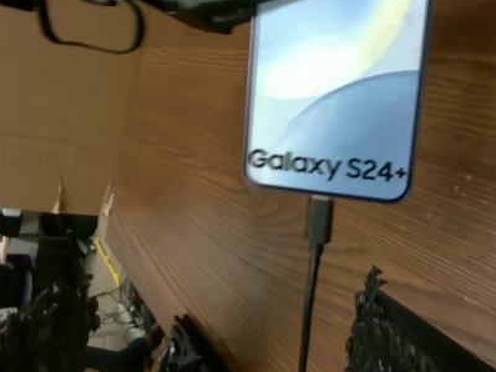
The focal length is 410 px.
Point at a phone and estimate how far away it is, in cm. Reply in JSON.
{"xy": [340, 35], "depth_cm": 17.5}
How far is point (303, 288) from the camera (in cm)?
38.6
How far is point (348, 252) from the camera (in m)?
0.348
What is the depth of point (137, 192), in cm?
76.6
